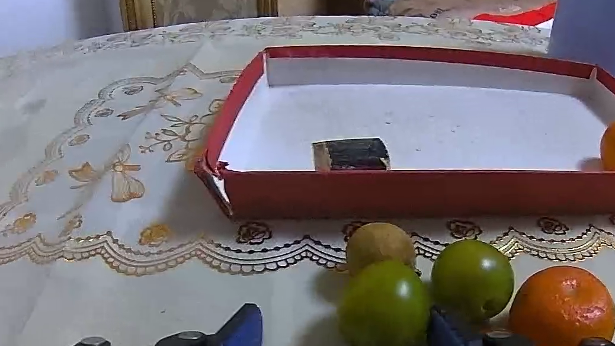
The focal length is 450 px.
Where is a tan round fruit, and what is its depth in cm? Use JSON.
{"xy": [377, 242], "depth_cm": 17.7}
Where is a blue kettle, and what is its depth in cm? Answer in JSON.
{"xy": [614, 19], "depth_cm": 37.7}
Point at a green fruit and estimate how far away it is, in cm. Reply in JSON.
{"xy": [472, 279], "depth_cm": 16.0}
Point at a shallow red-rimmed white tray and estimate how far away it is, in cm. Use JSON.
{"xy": [482, 132], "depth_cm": 30.9}
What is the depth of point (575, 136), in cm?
31.0
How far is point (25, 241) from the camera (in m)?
0.206
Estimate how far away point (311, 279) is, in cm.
19.4
